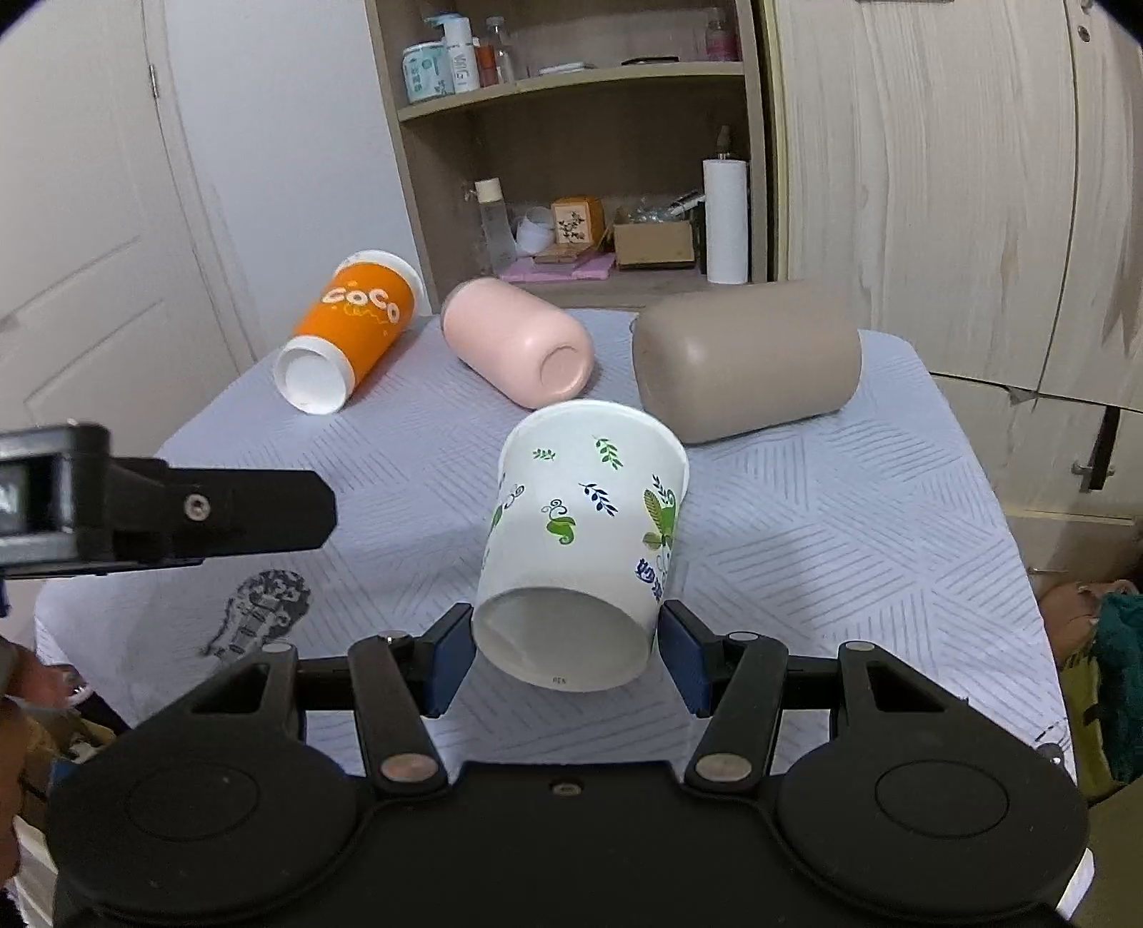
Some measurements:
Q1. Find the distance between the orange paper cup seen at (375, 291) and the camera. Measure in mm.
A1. 361 mm

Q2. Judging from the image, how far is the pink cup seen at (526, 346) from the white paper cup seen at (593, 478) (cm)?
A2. 14.8 cm

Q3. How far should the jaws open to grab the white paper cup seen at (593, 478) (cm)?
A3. 4.9 cm

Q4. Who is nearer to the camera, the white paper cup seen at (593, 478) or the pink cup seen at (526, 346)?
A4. the white paper cup

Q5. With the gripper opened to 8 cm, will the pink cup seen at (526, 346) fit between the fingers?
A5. yes

